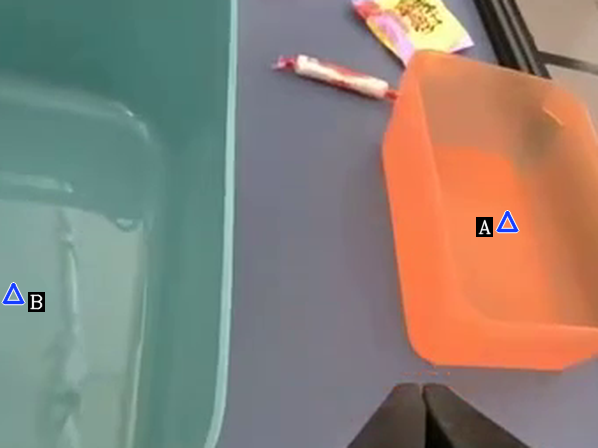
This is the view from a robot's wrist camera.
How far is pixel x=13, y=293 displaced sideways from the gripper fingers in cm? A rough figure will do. 17 cm to the left
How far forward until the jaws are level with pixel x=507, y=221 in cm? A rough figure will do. 29 cm
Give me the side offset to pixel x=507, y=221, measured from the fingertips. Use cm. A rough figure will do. 8 cm to the right
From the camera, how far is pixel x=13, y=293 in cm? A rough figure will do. 25 cm
